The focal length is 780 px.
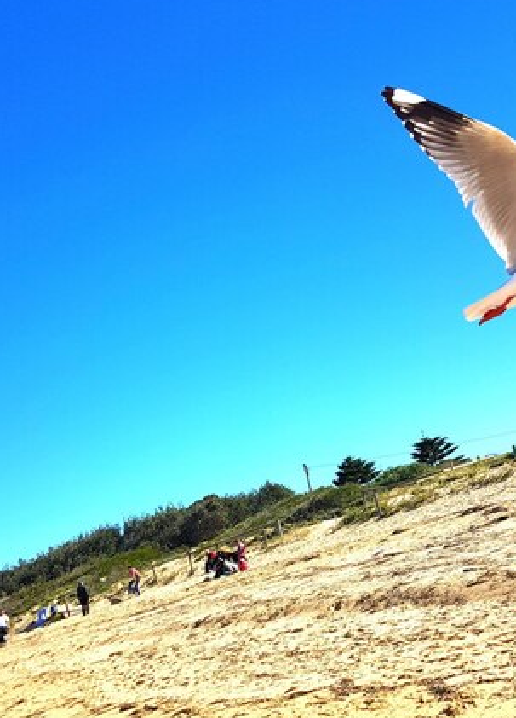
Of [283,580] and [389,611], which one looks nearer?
[389,611]

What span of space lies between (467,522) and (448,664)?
9.42 m

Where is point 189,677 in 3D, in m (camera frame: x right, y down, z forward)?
(-0.88, 4.13, 10.02)

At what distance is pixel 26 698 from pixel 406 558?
22.8 ft

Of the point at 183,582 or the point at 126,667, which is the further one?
the point at 183,582

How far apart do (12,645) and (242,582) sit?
40.1 feet

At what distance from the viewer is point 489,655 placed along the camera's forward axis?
672 centimetres

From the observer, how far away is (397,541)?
55.5ft

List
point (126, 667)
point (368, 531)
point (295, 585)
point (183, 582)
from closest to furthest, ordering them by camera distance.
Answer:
point (126, 667) → point (295, 585) → point (368, 531) → point (183, 582)

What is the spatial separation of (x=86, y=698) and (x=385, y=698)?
19.9 ft

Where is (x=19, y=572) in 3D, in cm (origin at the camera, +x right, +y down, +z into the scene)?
(-1586, 1422, 5238)

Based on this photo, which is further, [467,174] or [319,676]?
[319,676]

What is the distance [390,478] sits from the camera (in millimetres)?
30810

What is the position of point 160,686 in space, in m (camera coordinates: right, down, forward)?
(-1.26, 4.26, 10.06)

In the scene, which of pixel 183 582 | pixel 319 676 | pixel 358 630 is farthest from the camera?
pixel 183 582

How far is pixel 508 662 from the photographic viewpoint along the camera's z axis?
6.37 m

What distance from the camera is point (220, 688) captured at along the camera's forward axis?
8825 millimetres

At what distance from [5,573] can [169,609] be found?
37.3 meters

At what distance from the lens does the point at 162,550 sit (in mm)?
41448

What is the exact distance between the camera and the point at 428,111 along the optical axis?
18.0ft

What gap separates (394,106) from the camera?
18.2 feet

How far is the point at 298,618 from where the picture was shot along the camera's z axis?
11679 millimetres

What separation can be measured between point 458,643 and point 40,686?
9.31 meters
